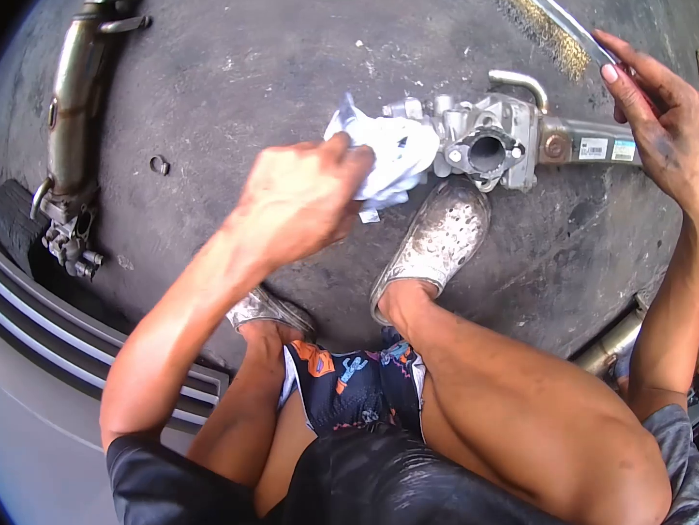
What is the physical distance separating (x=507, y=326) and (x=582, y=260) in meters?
0.235

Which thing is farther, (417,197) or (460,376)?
(417,197)

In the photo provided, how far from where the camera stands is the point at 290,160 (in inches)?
7.97

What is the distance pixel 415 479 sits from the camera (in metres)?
0.154

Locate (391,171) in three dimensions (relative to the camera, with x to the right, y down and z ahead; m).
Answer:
(0.033, -0.076, 0.239)

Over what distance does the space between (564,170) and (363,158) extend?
1.198 ft

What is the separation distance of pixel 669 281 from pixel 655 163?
12.4cm

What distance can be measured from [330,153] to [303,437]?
1.003 ft

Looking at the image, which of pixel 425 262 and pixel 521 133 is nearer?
pixel 521 133

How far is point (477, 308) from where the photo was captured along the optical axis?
0.568 metres

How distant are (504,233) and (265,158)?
404 mm

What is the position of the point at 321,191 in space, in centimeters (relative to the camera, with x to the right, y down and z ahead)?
(-2.0, -4.9, 20.2)

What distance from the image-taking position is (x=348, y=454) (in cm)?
20.2

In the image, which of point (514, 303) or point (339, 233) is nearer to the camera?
point (339, 233)

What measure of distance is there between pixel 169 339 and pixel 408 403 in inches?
10.39

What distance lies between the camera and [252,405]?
32.4 cm

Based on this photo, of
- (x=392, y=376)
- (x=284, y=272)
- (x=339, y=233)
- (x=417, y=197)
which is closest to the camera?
(x=339, y=233)

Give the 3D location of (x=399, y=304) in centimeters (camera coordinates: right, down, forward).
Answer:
(6.9, 5.9, 41.1)

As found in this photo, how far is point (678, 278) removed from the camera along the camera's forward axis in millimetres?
130

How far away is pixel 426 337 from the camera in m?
0.347

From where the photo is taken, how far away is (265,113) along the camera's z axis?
0.347 metres

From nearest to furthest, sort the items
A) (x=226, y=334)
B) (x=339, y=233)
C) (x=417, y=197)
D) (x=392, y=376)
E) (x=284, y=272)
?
1. (x=339, y=233)
2. (x=392, y=376)
3. (x=417, y=197)
4. (x=284, y=272)
5. (x=226, y=334)

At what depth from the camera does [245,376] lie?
0.394 m
